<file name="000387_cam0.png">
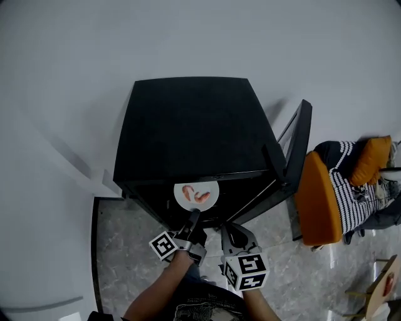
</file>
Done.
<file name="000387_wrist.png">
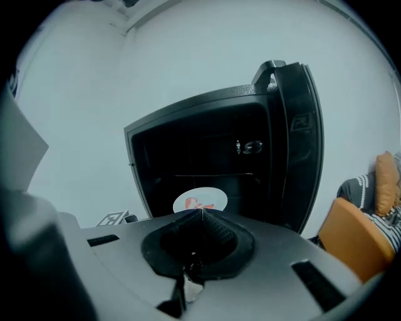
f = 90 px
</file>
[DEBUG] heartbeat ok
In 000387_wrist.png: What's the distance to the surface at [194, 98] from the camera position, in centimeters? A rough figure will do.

15 cm

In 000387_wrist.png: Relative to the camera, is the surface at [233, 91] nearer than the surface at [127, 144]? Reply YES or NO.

YES

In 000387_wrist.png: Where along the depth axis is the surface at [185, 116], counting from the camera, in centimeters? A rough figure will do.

16 cm

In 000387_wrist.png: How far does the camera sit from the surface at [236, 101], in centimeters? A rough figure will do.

13 cm

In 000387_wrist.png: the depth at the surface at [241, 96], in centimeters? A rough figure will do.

13 cm

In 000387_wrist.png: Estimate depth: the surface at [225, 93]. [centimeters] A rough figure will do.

13 cm

